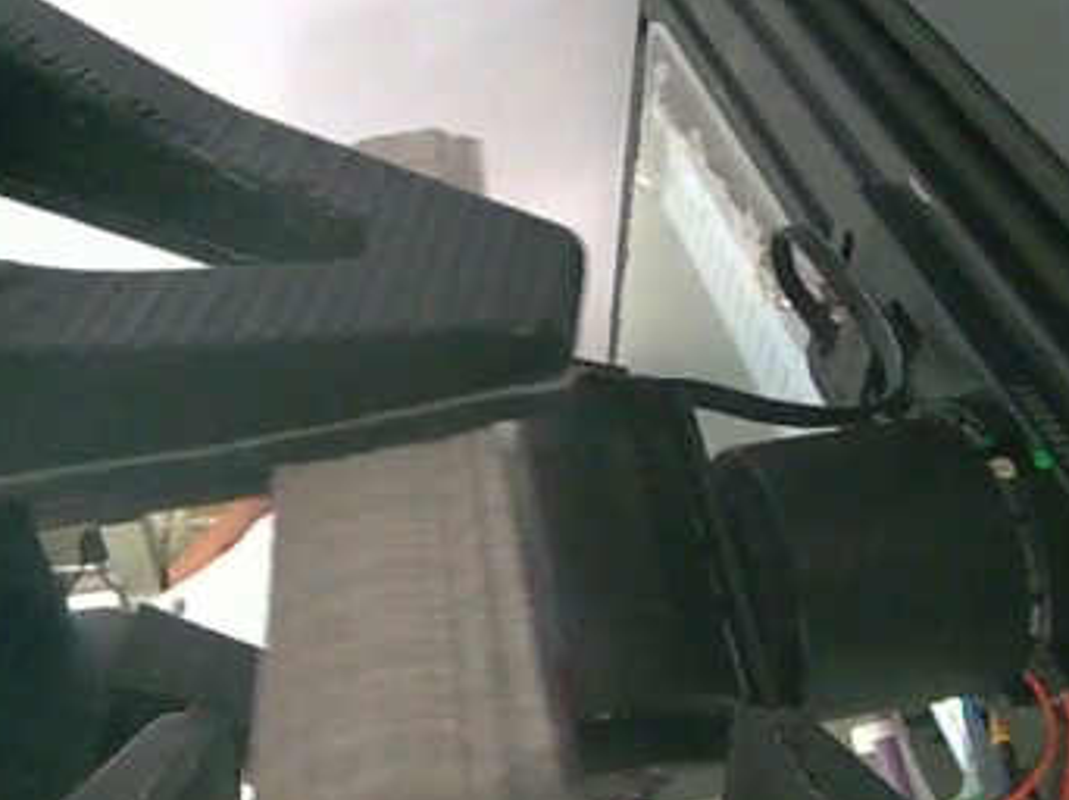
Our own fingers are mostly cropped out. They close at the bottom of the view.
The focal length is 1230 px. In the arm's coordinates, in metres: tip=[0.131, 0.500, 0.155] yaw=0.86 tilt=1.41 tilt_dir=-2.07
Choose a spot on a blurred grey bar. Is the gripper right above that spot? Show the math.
Blurred grey bar: at (398, 782)
Spot straight below the gripper: (482, 773)
Error right in the image ≈ 0.014 m (measured in the arm's xy plane; from this camera angle, the point appears left of the landing spot)
Error up in the image ≈ 0.022 m
Image right, in the arm's axes = (cos(yaw), sin(yaw)) = (cos(0.86), sin(0.86)) = (0.652, 0.758)
Image up, in the arm's axes = (-sin(yaw), cos(yaw)) = (-0.758, 0.652)
Move = error right × image right + error up × image up = 0.014 × (0.652, 0.758) + 0.022 × (-0.758, 0.652) = (-0.008, 0.025) m
Goal = tip + move = (0.131, 0.500) + (-0.008, 0.025) = (0.123, 0.525) m
Distance to move = √((-0.008)² + 0.025²) = 0.026 m
Lined up (within 0.02 m)? 0.026 ≥ 0.02, so no
